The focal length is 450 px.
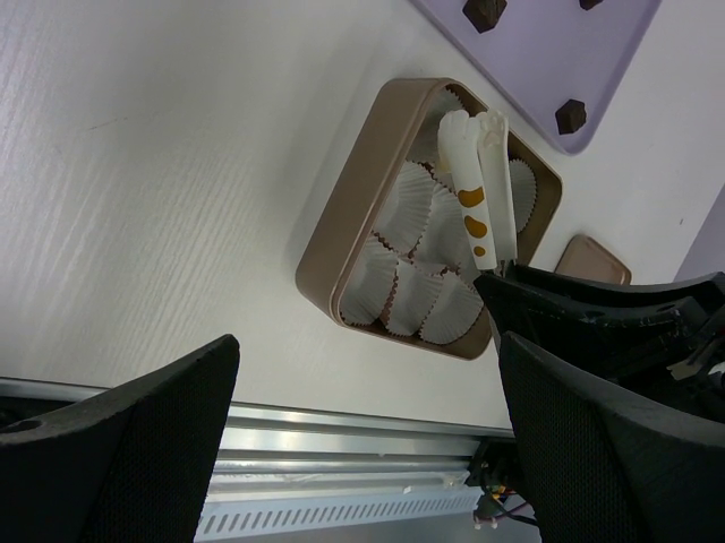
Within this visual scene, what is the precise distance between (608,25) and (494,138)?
29.9 centimetres

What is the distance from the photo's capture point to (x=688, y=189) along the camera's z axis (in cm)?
67.5

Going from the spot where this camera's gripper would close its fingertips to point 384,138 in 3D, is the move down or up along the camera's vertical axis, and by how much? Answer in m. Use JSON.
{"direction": "up", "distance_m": 0.111}

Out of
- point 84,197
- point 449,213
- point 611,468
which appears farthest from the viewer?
point 449,213

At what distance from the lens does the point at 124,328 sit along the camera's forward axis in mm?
281

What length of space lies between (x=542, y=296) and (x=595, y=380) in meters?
0.159

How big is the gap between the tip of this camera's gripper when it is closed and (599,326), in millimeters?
137

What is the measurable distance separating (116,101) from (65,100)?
2.3 centimetres

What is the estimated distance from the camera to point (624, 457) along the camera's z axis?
7.4 cm

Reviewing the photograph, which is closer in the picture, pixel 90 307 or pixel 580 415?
pixel 580 415

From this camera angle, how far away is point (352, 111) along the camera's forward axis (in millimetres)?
320

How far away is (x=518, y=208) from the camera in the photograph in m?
0.422

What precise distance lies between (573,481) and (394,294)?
266 millimetres

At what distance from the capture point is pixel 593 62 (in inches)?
17.56

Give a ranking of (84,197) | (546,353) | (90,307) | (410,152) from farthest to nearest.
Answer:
(410,152), (90,307), (84,197), (546,353)

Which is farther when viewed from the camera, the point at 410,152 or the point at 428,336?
the point at 428,336

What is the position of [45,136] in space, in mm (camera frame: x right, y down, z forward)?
(-166, -71, 226)

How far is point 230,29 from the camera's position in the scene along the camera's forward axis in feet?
0.845

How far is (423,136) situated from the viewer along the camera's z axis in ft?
1.085

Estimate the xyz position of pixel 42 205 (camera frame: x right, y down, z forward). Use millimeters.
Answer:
(-175, -37, 235)

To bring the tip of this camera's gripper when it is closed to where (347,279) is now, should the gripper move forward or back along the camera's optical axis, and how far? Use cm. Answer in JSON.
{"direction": "forward", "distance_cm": 14.6}

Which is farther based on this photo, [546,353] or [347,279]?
[347,279]

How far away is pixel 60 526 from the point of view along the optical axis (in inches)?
2.60

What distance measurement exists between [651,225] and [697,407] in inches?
21.27

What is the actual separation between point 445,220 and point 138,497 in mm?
339

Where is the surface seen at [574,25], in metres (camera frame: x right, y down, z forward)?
(0.194, -0.234, 0.414)

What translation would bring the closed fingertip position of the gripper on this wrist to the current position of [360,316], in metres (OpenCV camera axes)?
(-0.005, 0.016, 0.209)
